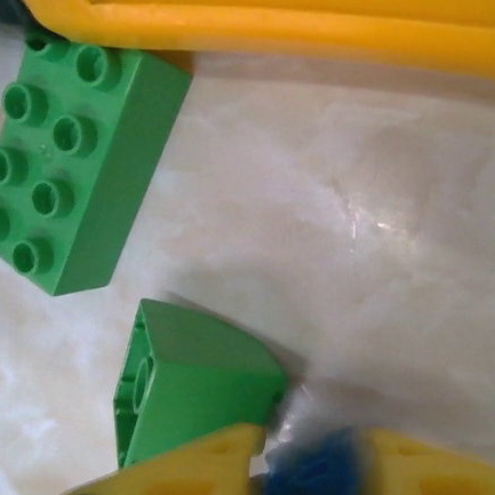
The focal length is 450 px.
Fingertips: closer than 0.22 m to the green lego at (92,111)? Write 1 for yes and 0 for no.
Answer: 1
